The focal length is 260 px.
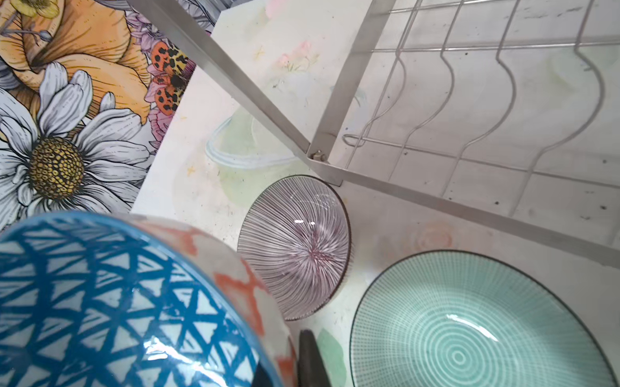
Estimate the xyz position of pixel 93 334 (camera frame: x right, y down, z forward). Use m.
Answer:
(-0.088, 0.053, 0.099)

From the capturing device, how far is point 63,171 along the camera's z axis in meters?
0.45

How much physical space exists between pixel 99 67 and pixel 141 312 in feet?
1.79

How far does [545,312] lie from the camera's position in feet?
0.45

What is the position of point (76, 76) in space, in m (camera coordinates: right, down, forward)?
(-0.416, -0.196, 0.440)

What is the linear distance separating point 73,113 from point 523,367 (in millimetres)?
659

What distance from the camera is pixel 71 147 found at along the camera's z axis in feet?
1.48

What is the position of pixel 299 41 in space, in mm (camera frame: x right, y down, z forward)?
(-17, -210, 393)

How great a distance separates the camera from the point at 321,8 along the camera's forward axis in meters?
0.39

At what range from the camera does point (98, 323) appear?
0.10 meters

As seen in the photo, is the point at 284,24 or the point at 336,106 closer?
the point at 336,106

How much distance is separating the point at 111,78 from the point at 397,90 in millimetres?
523

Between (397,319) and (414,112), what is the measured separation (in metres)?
0.17

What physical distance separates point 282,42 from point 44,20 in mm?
387

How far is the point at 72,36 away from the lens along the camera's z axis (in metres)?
0.43

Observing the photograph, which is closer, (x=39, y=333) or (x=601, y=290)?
(x=39, y=333)

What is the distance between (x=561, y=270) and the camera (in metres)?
0.18

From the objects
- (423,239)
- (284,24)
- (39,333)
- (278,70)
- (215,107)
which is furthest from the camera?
(215,107)

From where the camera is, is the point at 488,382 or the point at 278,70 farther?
the point at 278,70

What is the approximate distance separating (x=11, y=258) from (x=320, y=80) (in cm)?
32.7

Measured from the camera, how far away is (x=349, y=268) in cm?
24.6

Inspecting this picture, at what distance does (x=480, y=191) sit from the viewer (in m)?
0.21

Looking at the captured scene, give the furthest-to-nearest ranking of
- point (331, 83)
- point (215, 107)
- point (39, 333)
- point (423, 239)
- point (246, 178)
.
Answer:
point (215, 107), point (246, 178), point (331, 83), point (423, 239), point (39, 333)
